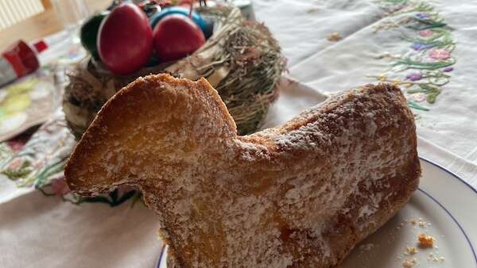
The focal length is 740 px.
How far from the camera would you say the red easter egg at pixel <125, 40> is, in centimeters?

62.9 cm.

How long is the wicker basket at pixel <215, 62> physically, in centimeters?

19.0 cm.

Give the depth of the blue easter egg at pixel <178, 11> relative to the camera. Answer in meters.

0.681 m.

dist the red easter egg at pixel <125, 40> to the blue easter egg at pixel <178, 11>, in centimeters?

7.4 cm.

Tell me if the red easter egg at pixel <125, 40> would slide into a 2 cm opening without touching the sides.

No.

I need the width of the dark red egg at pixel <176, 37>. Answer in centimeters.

4.2 cm.

